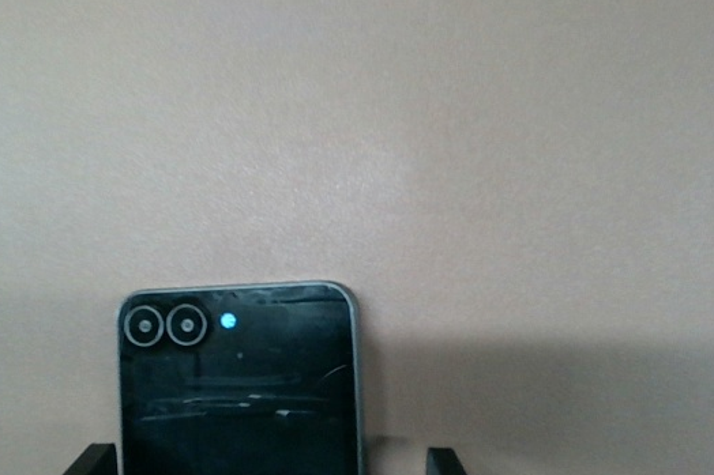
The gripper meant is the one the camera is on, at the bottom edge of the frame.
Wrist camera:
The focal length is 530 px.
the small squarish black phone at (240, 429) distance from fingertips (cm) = 2.1
